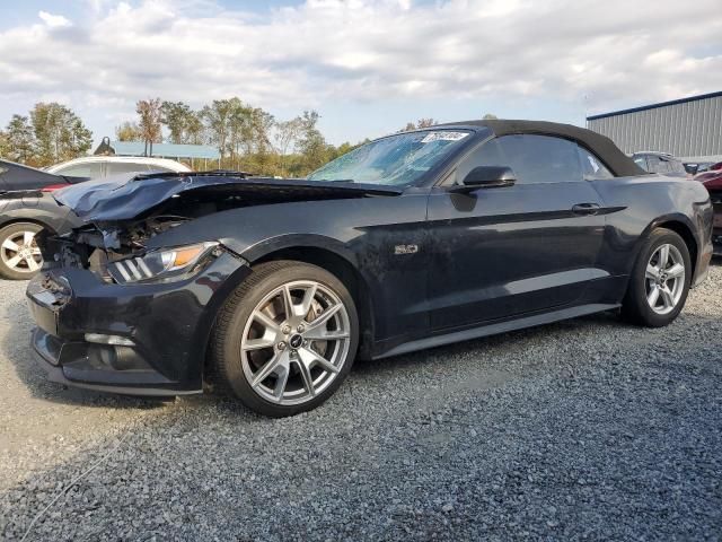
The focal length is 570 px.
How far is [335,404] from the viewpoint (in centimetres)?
301

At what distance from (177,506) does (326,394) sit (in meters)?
1.01

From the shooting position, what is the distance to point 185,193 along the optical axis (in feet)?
8.66

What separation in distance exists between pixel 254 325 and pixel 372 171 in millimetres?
1473

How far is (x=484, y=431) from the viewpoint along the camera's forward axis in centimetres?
266

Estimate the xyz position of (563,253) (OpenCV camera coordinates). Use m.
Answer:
(1.33, -0.11, 3.74)

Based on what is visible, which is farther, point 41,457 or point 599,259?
point 599,259

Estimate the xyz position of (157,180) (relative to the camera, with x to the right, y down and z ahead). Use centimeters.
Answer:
(-105, -47, 294)

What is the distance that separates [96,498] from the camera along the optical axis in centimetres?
214

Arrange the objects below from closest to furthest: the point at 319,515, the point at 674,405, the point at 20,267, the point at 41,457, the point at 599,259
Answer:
the point at 319,515
the point at 41,457
the point at 674,405
the point at 599,259
the point at 20,267

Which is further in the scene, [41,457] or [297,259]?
[297,259]

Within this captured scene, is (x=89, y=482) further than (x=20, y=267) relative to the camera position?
No

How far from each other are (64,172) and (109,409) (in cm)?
839

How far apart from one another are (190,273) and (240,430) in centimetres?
78

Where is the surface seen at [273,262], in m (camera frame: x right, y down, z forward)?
(-0.43, -0.04, 2.80)

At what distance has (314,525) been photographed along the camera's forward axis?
1974 mm

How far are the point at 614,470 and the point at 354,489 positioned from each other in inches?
41.3

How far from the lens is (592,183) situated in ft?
13.1

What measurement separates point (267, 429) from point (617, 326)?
296 centimetres

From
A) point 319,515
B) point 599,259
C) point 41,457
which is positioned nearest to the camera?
point 319,515

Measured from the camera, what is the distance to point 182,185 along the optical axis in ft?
8.67

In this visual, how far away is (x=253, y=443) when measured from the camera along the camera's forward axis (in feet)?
8.46

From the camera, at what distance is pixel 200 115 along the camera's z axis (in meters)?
39.7
